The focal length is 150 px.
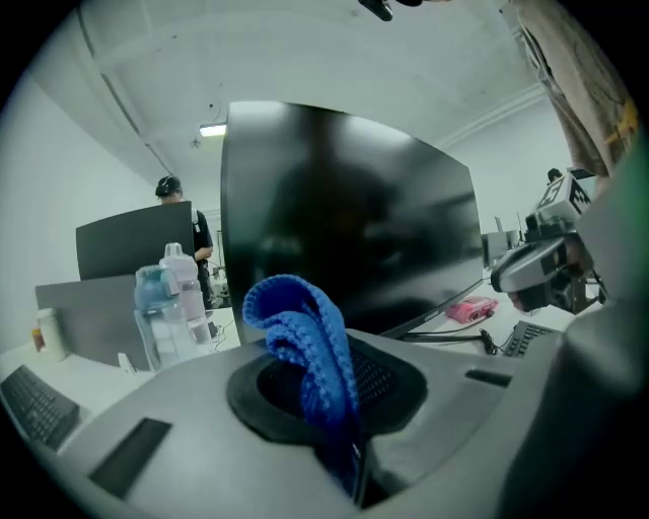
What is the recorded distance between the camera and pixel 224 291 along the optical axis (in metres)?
2.038

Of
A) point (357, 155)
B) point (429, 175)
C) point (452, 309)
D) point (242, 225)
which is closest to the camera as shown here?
point (242, 225)

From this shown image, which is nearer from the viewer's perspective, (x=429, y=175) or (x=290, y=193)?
(x=290, y=193)

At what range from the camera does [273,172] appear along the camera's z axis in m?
0.163

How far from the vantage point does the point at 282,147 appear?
6.51 inches

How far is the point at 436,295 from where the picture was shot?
26.6 cm

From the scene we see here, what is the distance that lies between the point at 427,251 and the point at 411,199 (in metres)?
0.100

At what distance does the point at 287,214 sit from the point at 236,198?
6.1cm

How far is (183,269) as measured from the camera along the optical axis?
22.2 centimetres

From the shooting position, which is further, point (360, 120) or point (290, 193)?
point (360, 120)

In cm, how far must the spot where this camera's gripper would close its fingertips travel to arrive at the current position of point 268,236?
11.6

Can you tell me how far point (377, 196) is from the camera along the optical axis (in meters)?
0.211

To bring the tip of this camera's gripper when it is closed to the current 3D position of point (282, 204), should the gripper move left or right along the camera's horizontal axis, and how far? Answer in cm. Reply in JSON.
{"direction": "left", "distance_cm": 5.5}

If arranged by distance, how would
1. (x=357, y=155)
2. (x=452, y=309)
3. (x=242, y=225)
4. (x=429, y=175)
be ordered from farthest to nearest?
(x=452, y=309), (x=429, y=175), (x=357, y=155), (x=242, y=225)

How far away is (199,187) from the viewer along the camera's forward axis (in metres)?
2.487

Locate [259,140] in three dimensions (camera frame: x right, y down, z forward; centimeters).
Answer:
(-7.9, -14.5, 15.5)

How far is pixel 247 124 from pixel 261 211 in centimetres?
12.4

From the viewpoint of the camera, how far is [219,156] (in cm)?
239.1

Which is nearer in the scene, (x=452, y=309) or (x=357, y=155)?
(x=357, y=155)

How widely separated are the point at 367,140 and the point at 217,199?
11.255 feet

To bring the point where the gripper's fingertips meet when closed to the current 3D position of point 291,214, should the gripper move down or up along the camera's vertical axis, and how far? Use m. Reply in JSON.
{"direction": "up", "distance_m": 0.103}

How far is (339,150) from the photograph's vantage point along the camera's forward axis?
7.48 inches

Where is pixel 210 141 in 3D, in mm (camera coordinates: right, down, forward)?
(-2026, -2081, 1987)

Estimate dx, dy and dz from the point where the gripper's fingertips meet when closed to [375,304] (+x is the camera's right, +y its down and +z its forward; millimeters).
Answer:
(70, 18, 104)

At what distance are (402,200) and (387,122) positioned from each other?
340.9 centimetres

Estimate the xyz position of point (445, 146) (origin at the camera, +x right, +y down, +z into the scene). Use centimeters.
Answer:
(239.9, -215.9, 211.6)

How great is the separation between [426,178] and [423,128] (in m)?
3.763
